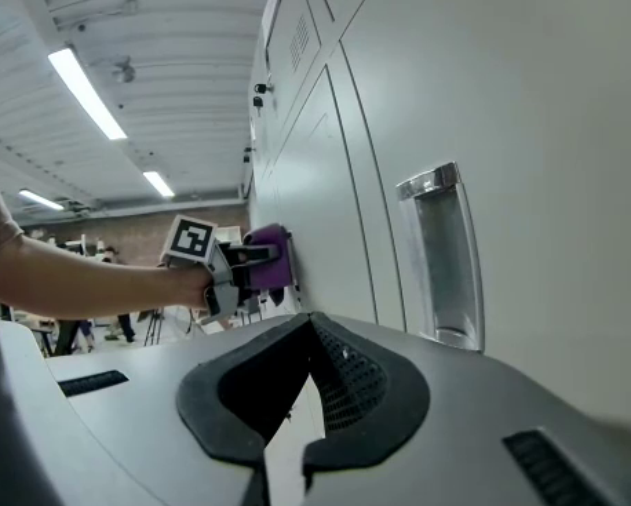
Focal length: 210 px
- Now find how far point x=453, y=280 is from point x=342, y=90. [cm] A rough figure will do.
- 17 cm or so.
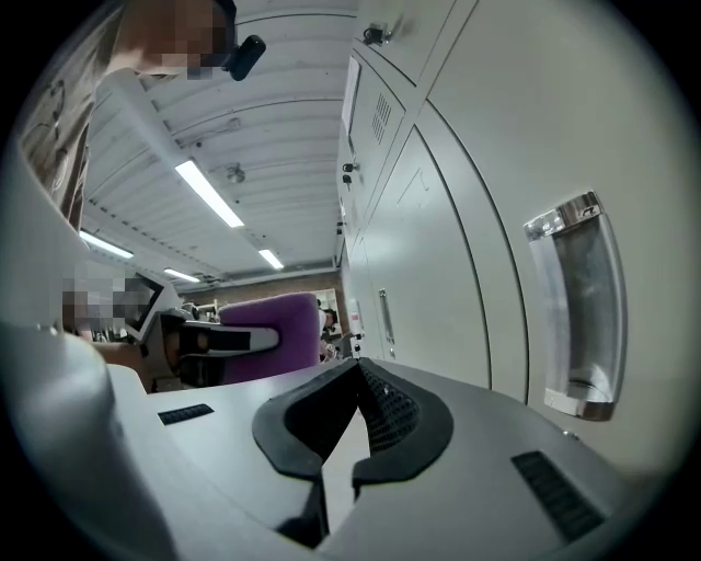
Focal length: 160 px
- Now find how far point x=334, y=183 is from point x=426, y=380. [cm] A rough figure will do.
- 246 cm or so.
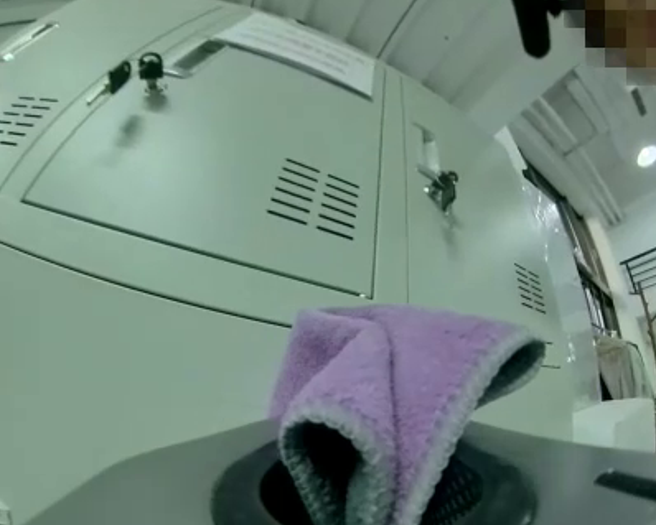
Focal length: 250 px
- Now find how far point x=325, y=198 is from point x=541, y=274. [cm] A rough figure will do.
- 34 cm or so.
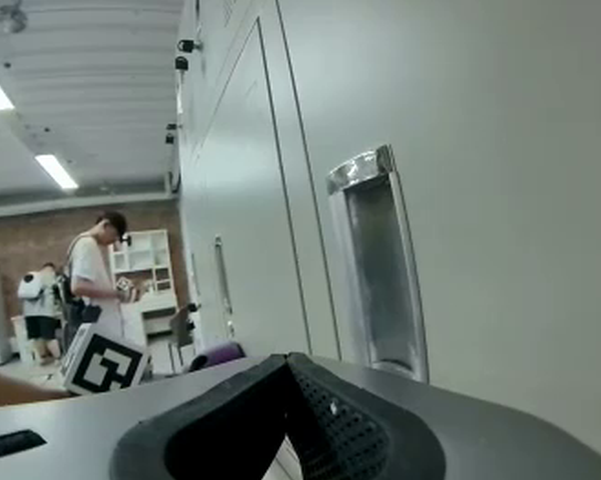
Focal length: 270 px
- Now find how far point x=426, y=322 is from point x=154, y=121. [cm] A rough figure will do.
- 340 cm or so.
